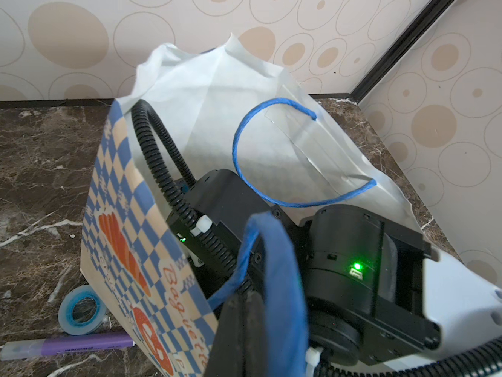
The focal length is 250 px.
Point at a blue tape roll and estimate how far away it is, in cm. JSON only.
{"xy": [75, 327], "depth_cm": 29.1}
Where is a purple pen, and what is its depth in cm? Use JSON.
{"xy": [37, 347], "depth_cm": 27.4}
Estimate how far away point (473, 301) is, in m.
0.140
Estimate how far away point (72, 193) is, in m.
0.370
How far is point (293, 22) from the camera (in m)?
0.527
